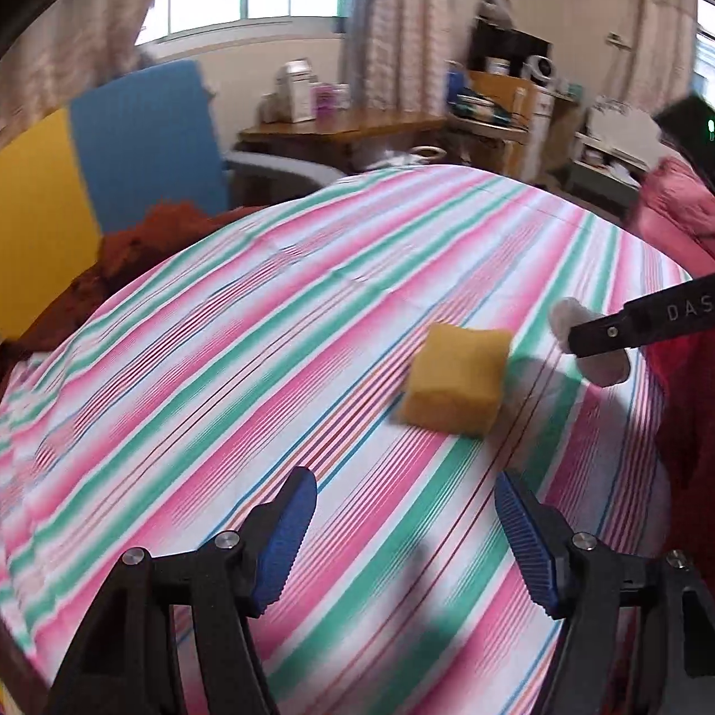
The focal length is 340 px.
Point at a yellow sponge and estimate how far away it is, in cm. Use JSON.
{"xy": [454, 386], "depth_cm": 19.2}
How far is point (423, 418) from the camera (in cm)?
20.4
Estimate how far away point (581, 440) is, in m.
0.21
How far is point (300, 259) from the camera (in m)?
0.33
